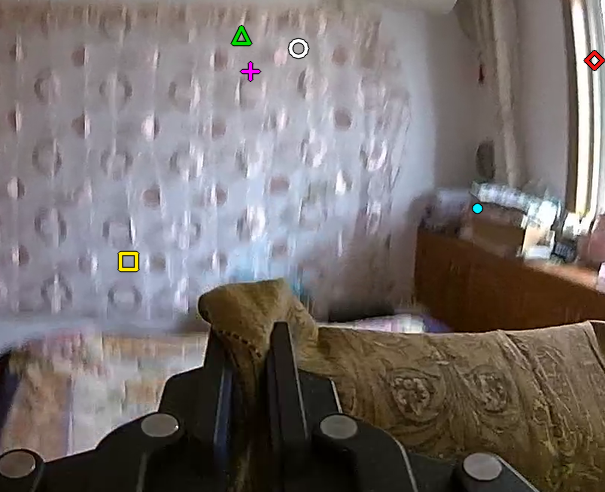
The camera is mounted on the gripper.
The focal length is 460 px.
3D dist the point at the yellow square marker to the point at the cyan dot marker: 5 ft
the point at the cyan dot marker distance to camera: 7 ft
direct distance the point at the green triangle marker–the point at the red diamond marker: 6 ft
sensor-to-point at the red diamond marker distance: 6 ft
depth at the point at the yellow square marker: 7 ft
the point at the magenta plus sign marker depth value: 7 ft
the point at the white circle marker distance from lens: 7 ft
